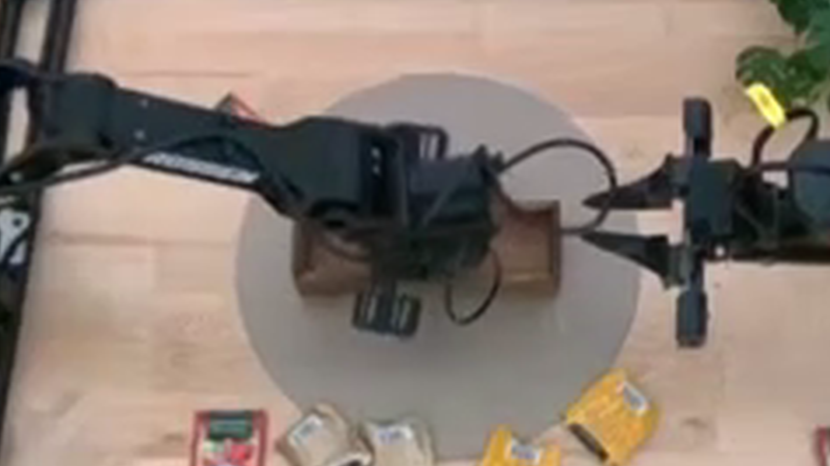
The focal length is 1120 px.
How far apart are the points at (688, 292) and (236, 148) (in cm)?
32.4
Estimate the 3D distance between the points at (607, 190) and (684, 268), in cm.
7.8
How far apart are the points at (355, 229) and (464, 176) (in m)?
0.089
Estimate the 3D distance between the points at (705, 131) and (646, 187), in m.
0.059
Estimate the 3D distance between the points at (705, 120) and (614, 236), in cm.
10.8
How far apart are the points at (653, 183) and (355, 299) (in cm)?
28.7
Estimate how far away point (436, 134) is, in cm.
97.0
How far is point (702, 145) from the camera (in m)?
0.823
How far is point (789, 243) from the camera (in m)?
0.780
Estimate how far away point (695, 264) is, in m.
0.799
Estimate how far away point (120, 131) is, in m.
0.707
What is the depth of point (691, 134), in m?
0.809
